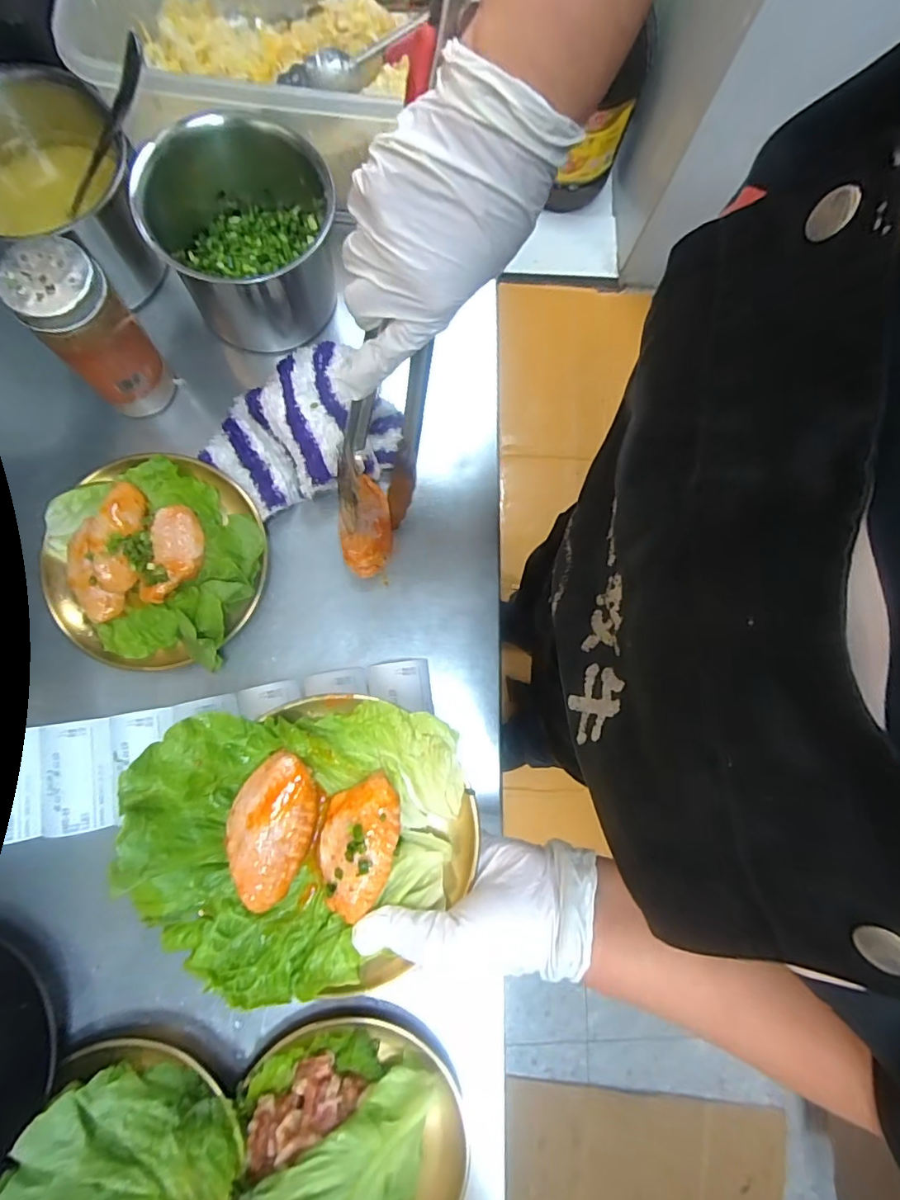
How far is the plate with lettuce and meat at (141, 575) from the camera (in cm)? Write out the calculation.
Endpoints: (39, 561), (269, 561)
Actual size ≈ 17.4 cm
Size in pixels = 269 - 39 = 230 px
Focal length ≈ 530 px
Distance = focal length × actual size / size in pixels = 530 × 17.4 / 230 = 40.1 cm
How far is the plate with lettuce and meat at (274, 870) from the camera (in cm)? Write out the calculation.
Endpoints: (112, 856), (478, 856)
Actual size ≈ 20.9 cm
Size in pixels = 478 - 112 = 366 px
Distance = focal length × actual size / size in pixels = 530 × 20.9 / 366 = 30.3 cm
